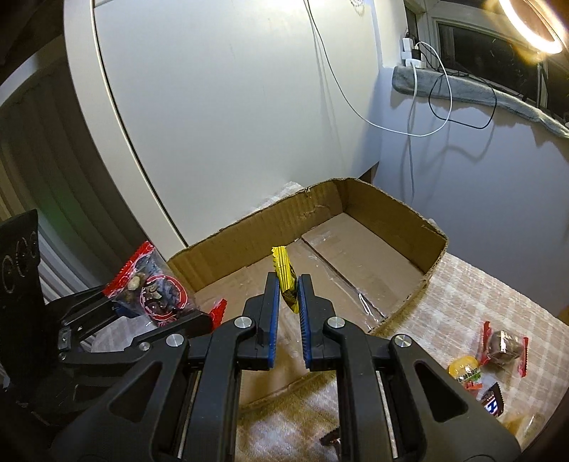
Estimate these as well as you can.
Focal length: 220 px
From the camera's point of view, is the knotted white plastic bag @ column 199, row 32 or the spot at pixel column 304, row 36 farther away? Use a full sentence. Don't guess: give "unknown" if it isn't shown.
unknown
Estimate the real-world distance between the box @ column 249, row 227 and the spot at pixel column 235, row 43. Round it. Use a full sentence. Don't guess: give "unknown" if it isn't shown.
Measured point to point, the box @ column 249, row 227 and the spot at pixel column 235, row 43 are 26 cm apart.
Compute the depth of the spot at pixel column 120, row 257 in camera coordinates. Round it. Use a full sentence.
The depth of the spot at pixel column 120, row 257 is 36 cm.
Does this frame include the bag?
yes
